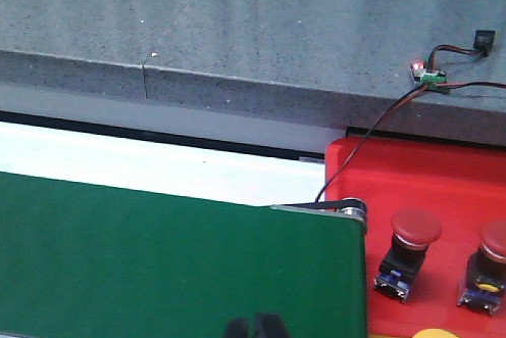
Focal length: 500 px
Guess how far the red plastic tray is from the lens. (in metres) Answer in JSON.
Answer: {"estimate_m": 0.544}
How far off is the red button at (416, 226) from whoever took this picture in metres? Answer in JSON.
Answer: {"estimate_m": 0.387}
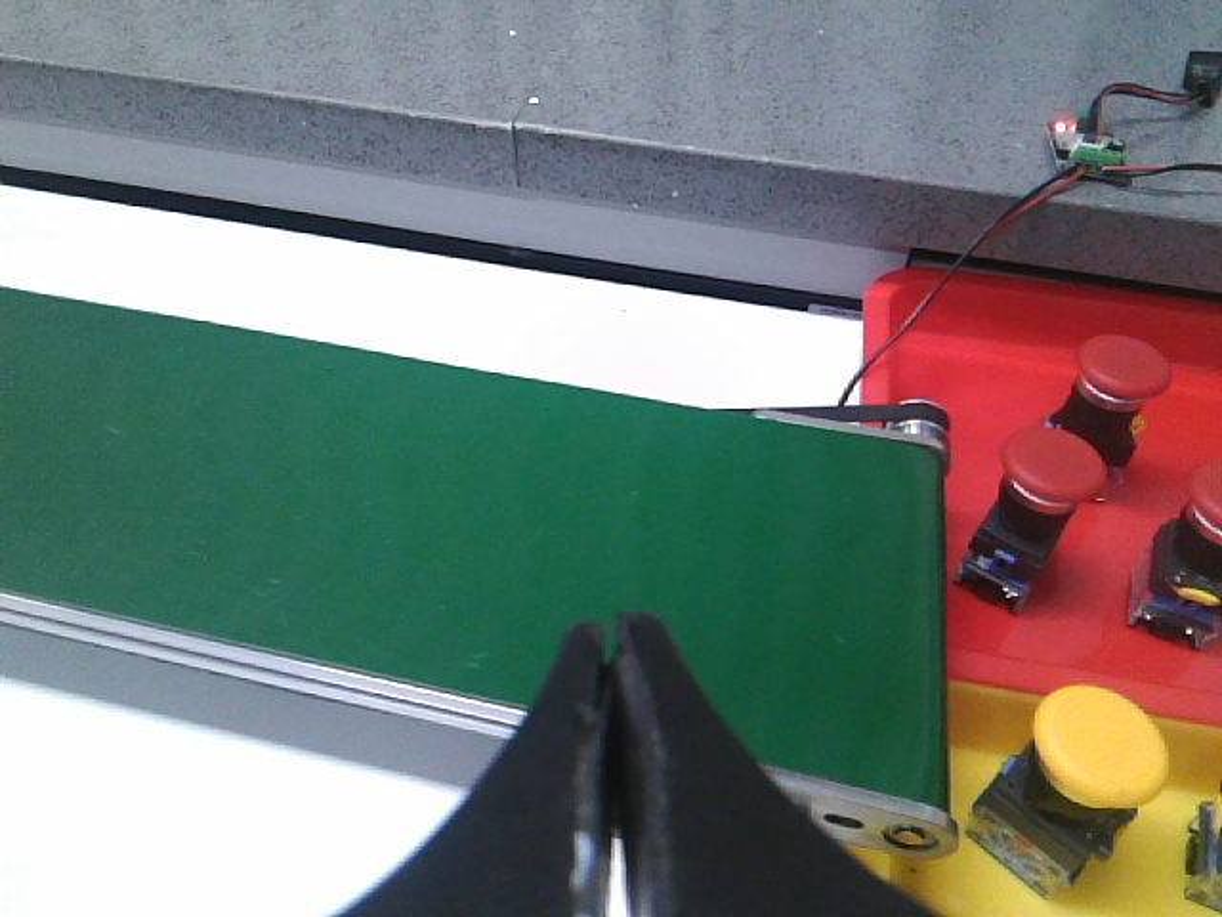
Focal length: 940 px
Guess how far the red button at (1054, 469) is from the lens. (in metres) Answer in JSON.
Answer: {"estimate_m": 0.357}
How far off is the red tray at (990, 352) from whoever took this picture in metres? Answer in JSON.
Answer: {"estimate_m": 0.516}
